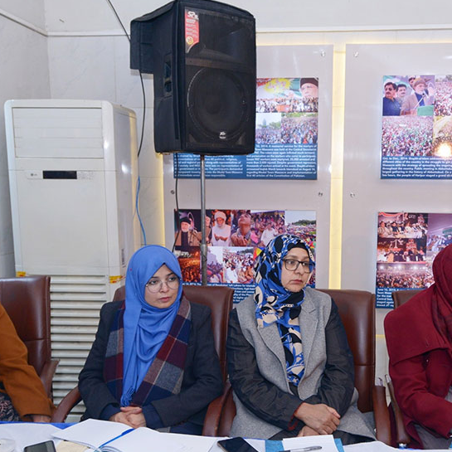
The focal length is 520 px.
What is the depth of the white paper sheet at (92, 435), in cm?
148.1
